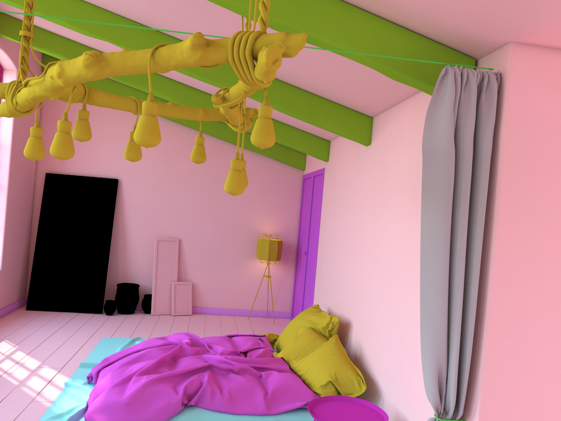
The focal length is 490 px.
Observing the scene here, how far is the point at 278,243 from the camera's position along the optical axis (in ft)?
26.7

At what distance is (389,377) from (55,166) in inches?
257

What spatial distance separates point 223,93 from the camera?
2.25 metres

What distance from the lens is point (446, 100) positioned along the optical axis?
9.00ft

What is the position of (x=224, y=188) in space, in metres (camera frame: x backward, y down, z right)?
(-2.34, -0.13, -0.27)

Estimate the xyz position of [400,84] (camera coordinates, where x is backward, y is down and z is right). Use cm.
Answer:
(-388, -105, 96)

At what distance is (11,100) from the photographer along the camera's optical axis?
99.6 inches

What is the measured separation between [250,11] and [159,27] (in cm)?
296

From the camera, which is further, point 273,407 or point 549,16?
point 273,407

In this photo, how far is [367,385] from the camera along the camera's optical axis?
4.51 m

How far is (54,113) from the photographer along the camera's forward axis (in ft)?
26.5

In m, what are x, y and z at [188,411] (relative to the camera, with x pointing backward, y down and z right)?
(-3.97, 1.60, -0.75)

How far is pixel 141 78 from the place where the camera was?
645 centimetres

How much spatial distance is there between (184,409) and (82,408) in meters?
0.94

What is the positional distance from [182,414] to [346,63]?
10.2 feet

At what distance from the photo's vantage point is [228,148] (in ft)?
27.8

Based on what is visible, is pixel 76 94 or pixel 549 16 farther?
pixel 76 94

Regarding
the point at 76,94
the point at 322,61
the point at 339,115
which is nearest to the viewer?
the point at 76,94

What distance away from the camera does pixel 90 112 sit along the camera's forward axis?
8.14 metres

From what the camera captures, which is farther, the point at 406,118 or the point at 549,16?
the point at 406,118

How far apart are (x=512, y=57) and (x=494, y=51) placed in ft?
0.58

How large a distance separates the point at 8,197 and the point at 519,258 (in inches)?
269

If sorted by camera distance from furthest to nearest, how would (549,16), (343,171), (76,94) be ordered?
1. (343,171)
2. (76,94)
3. (549,16)
